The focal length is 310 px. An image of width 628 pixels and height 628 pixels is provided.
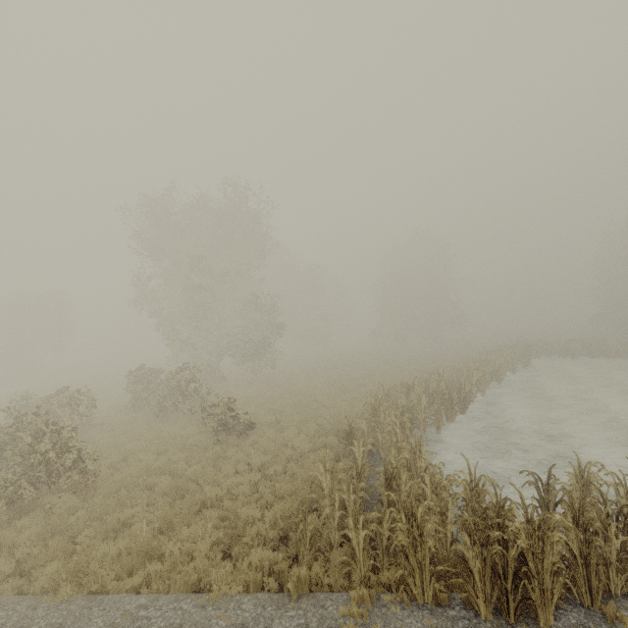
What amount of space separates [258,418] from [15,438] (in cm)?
899

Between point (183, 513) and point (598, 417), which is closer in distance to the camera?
point (183, 513)

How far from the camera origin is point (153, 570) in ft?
20.5

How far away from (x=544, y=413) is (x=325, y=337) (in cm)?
3419

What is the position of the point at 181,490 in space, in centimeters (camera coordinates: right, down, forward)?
(-399, 529, 943)

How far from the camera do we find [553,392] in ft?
64.5

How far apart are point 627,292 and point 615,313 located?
311 cm

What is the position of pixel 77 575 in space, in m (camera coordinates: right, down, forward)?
(-4.71, 5.20, 6.24)

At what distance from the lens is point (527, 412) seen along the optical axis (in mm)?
16125

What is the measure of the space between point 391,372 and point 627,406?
1382 centimetres

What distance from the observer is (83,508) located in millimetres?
8961

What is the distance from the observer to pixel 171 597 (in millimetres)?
5523

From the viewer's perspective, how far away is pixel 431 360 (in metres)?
31.2

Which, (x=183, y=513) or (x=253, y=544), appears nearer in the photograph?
(x=253, y=544)

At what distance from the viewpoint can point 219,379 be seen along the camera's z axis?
2636cm

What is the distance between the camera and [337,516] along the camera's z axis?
6.93 m

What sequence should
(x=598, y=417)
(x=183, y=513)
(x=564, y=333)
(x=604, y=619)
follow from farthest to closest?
(x=564, y=333) → (x=598, y=417) → (x=183, y=513) → (x=604, y=619)

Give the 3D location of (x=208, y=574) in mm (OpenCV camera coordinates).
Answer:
(-2104, 5195, 6262)

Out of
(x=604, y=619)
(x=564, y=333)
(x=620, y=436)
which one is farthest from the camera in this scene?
(x=564, y=333)

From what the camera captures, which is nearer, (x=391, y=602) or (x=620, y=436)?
(x=391, y=602)

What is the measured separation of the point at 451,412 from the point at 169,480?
1214cm
